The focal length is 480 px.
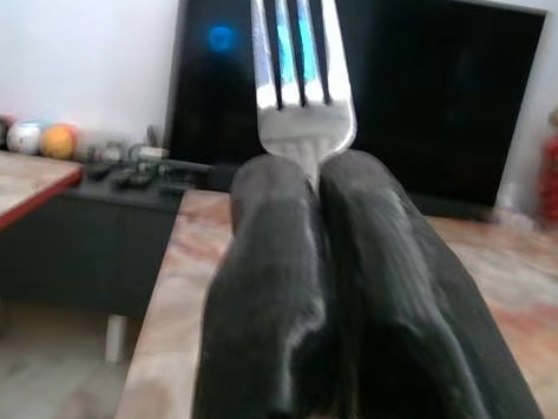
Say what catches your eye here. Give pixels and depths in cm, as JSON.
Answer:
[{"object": "silver fork", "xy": [307, 128], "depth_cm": 11.5}]

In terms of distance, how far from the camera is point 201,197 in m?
0.807

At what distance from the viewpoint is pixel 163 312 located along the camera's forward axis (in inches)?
16.88

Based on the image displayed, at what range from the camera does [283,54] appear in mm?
126

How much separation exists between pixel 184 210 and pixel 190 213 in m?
0.014

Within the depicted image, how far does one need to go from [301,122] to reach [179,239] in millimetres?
514

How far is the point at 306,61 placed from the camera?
4.78 inches

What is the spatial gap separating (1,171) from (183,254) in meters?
0.460

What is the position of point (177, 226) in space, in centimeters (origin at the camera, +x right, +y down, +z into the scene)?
(-14.1, 2.3, 65.5)

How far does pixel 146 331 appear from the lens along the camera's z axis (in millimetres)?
396

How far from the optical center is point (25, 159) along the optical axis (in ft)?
2.884

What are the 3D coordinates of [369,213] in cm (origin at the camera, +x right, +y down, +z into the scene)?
(1.4, 0.0, 7.3)

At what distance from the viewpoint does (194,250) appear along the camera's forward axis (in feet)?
1.886

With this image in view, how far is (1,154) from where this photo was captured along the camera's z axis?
2.912ft

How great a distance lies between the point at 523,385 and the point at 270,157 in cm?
5.6
